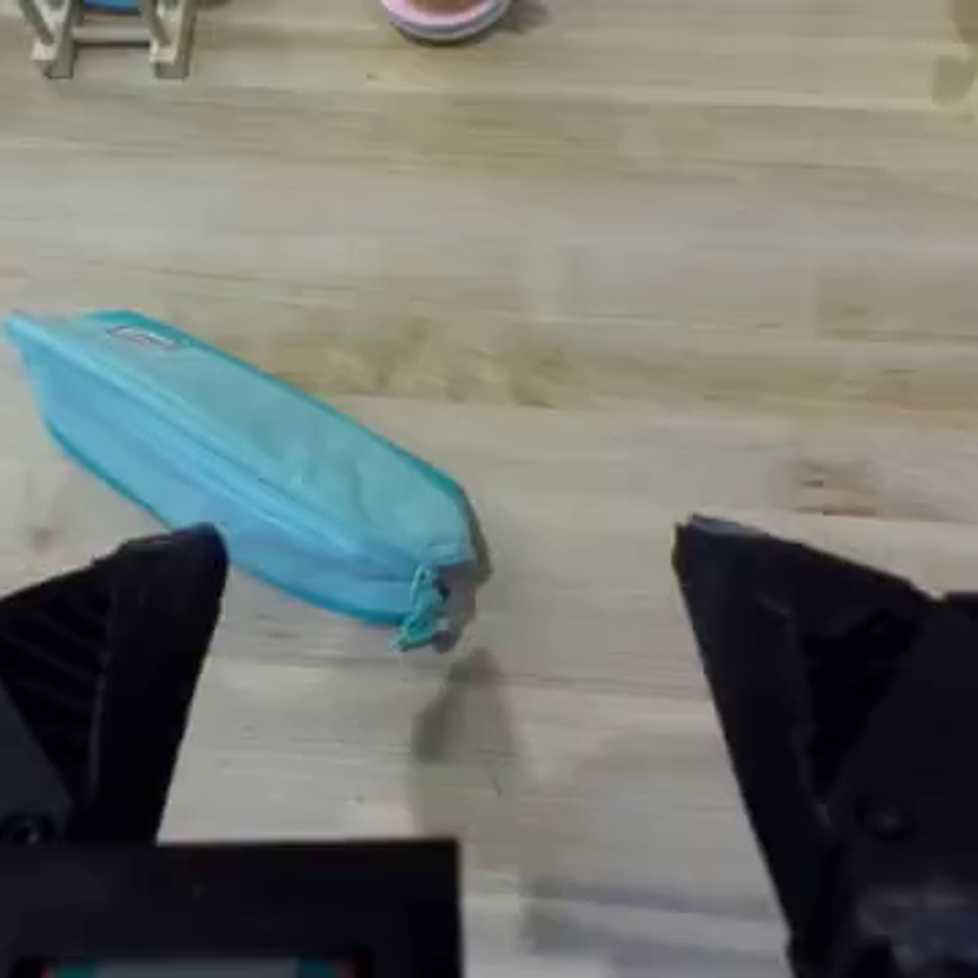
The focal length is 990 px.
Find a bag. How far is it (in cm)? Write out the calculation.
Position in the image: (234, 457)
Edges: (16, 347), (445, 569)
Apparent size = √((445 - 16)² + (569 - 347)²) = 483 px
Actual size ≈ 20.6 cm
Depth = focal length · actual size / apparent size = 990 · 20.6 / 483 = 42.2 cm
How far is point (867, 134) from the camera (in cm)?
52.6
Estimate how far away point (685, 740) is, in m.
0.441
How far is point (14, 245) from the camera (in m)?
0.541
